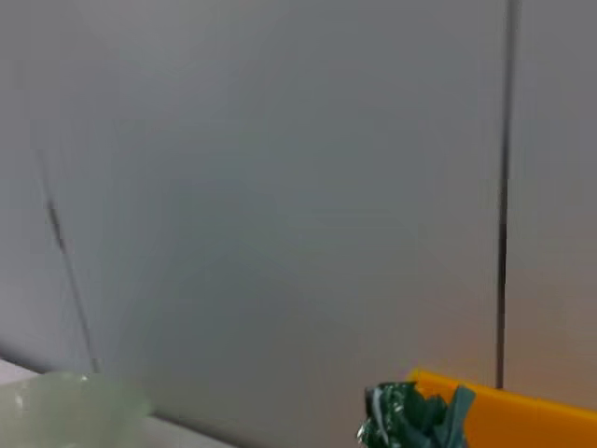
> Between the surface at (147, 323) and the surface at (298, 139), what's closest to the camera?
The surface at (298, 139).
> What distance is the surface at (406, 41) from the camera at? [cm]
Approximately 29.6 centimeters.
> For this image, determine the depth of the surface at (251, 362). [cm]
Approximately 45.4 centimeters.
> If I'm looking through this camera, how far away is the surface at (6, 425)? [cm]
Approximately 50.9 centimeters.
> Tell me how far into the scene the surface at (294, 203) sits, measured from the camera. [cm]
Approximately 37.2 centimeters.
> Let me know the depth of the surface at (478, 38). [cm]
Approximately 27.8 centimeters.
